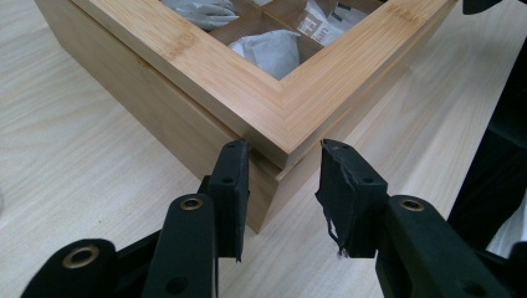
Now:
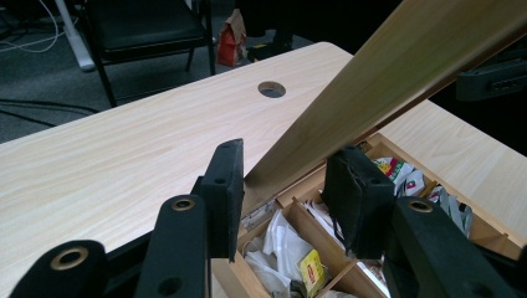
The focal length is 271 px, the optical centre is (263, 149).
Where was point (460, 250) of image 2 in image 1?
on the gripper
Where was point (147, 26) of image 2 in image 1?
out of view
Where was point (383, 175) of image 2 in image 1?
on the gripper
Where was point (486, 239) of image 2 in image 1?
out of view
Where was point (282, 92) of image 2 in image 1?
out of view
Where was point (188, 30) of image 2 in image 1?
out of view
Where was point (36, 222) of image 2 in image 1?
out of view
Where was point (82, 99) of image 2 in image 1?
out of view
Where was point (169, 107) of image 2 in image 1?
out of view
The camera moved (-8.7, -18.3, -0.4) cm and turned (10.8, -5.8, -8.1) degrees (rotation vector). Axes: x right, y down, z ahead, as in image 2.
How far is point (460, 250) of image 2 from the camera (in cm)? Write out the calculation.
Same point in image 1: it moves with the camera, so can't triangulate
Depth by eye ~ 5.5 cm
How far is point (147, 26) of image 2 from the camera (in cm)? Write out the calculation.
Same point in image 1: out of view, so can't triangulate
Depth by eye ~ 100.2 cm
